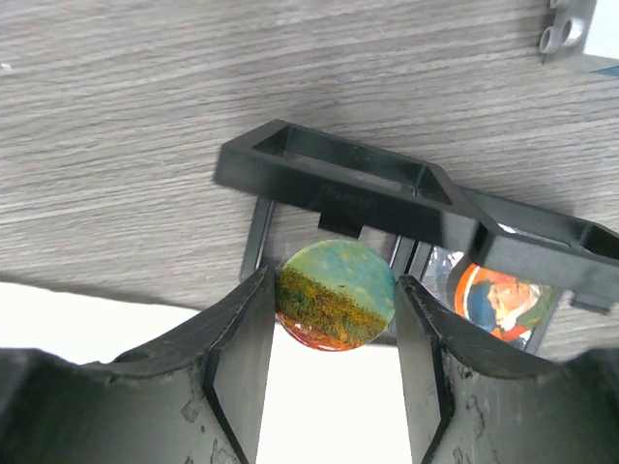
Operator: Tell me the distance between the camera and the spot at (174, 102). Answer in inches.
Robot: Approx. 7.1 inches
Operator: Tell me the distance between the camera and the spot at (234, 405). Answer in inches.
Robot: Approx. 3.5 inches
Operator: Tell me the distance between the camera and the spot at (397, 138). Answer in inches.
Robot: Approx. 6.9 inches
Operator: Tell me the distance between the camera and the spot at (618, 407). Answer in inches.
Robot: Approx. 1.2 inches
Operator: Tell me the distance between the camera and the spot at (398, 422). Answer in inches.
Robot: Approx. 8.2 inches
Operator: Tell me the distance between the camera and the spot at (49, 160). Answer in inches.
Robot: Approx. 7.6 inches
